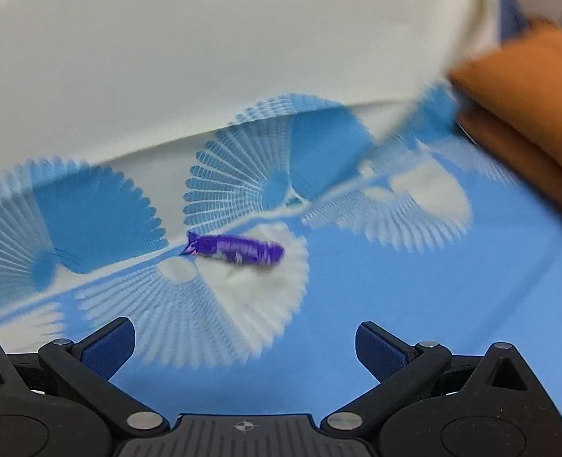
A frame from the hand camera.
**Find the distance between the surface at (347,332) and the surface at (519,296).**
Around 0.192 metres.

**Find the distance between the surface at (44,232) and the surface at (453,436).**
Around 0.362 metres.

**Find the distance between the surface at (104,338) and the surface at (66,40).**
Around 0.274 metres.

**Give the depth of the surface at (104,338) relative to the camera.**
Around 0.099 metres.

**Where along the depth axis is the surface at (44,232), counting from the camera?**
Around 0.285 metres.

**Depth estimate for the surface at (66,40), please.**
Around 0.224 metres.

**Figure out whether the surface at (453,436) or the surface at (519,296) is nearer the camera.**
The surface at (453,436).

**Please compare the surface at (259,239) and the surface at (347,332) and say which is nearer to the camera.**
The surface at (347,332).

